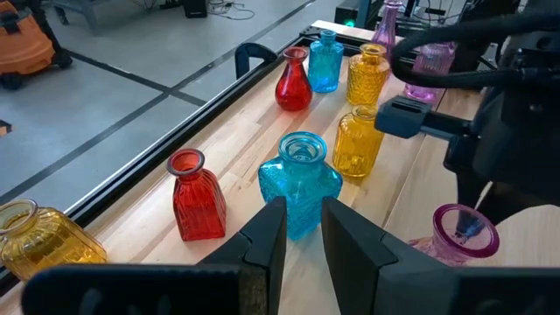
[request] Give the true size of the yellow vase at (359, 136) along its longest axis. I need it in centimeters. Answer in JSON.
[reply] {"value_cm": 10.0}
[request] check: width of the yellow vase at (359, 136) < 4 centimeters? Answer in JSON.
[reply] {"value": false}
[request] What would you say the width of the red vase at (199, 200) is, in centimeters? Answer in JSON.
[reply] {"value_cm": 5.0}
